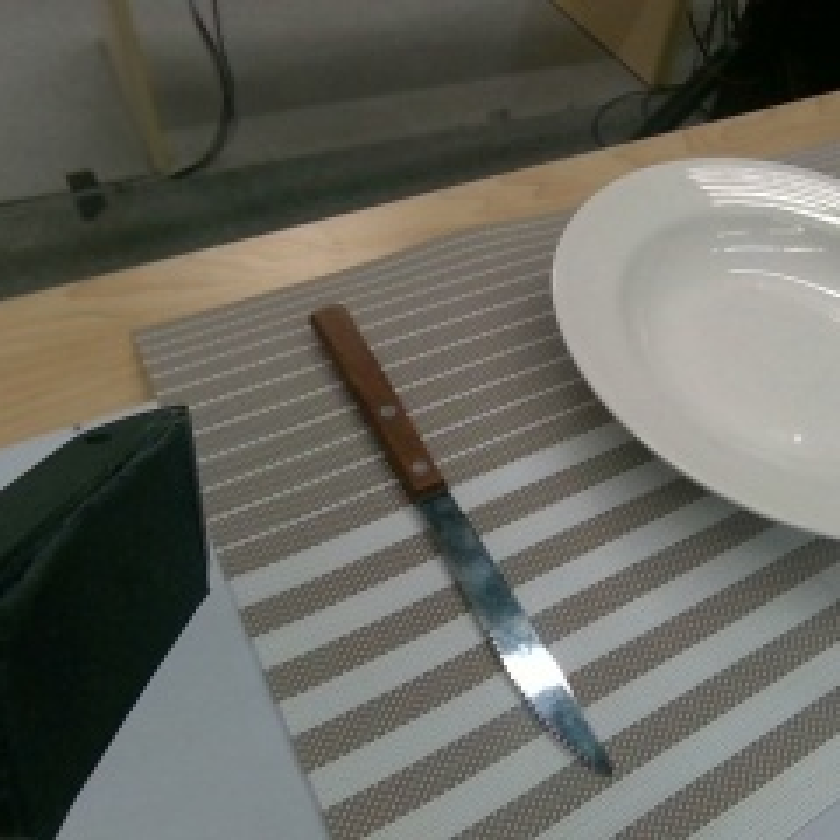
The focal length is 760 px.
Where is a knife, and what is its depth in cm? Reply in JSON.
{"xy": [530, 663], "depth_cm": 24.3}
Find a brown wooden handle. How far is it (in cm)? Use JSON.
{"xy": [334, 323], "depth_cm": 31.2}
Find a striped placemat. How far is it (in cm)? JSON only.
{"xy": [771, 649], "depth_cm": 25.7}
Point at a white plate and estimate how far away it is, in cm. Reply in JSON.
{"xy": [799, 337], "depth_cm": 34.4}
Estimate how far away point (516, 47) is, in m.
1.948
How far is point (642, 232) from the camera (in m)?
0.343
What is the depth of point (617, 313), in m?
0.313
